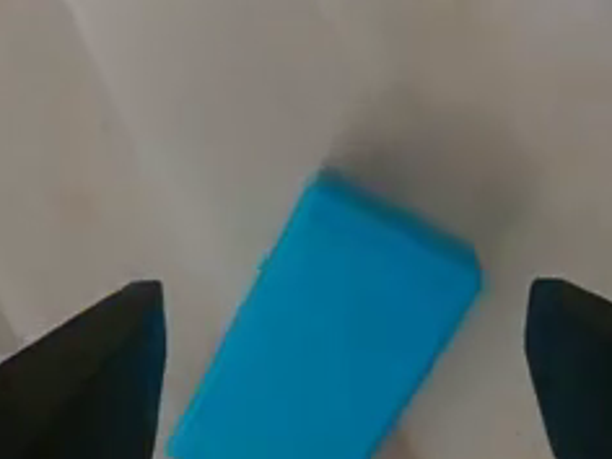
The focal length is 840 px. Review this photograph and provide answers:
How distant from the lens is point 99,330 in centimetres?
8.8

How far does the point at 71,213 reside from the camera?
16.2cm

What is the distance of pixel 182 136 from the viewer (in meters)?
0.154

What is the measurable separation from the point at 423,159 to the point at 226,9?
4.4 centimetres

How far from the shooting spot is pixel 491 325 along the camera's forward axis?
16.1 cm

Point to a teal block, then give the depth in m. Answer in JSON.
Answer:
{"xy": [328, 348], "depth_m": 0.149}

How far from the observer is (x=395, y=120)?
14.9 centimetres

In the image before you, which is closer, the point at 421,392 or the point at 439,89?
the point at 439,89

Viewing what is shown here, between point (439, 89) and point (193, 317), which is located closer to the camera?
point (439, 89)

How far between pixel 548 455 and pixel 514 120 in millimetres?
68

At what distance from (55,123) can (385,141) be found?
0.202ft

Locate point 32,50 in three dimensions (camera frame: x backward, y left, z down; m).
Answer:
(-0.151, 0.051, -0.033)

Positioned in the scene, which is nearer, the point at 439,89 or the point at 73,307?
the point at 439,89

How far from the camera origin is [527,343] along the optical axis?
0.360 ft

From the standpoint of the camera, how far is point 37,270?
167 mm

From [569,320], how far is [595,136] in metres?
0.062

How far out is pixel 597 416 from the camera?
0.090 m

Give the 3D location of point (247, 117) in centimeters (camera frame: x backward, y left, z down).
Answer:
(-15.2, 1.1, -2.0)
